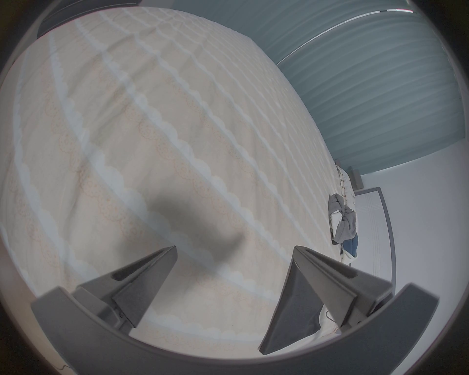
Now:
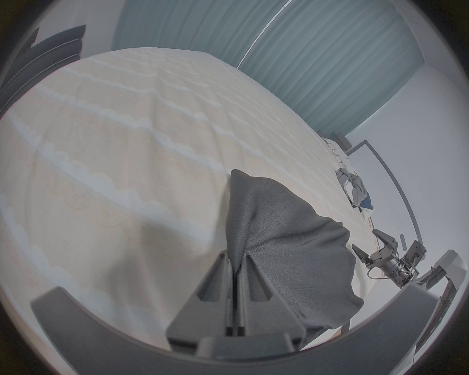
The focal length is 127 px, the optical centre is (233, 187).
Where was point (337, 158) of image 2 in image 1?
[342, 190]
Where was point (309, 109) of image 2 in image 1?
[334, 131]
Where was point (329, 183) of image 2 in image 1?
[308, 194]
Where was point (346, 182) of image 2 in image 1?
[337, 211]
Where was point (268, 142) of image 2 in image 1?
[224, 98]
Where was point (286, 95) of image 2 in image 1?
[316, 109]
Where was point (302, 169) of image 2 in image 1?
[263, 148]
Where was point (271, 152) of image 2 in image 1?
[216, 104]
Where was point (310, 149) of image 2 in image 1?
[303, 152]
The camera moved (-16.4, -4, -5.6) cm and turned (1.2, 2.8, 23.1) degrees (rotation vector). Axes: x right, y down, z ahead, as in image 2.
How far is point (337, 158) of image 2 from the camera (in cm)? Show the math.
Match in image 1: (342, 190)
Lens distortion: too large to triangulate
Depth: about 103.3 cm
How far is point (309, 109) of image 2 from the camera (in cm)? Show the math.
Match in image 1: (334, 131)
Lens distortion: too large to triangulate
Depth: about 124.3 cm
